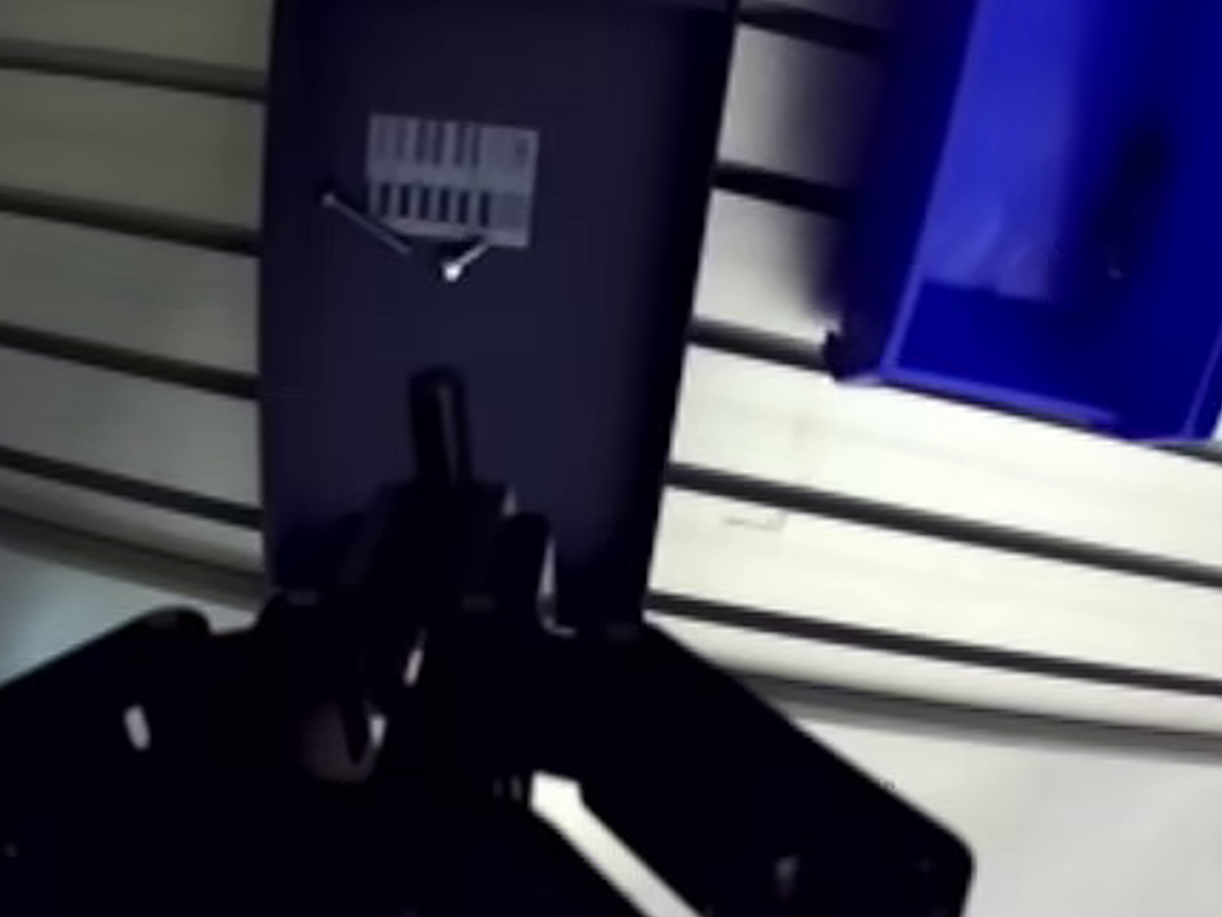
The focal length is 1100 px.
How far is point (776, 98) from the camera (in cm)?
31.1
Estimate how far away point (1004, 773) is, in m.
0.403
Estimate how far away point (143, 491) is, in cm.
37.1
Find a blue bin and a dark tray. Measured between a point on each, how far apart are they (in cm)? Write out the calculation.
Blue bin: at (1120, 32), depth ≈ 29.9 cm
Dark tray: at (536, 38), depth ≈ 29.9 cm
Difference in the image plane ≈ 17.8 cm
Depth difference = 29.9 − 29.9 = 0.0 cm
Total distance = √(difference in the image plane² + depth difference²) = √(17.8² + 0.0²) = 17.8 cm
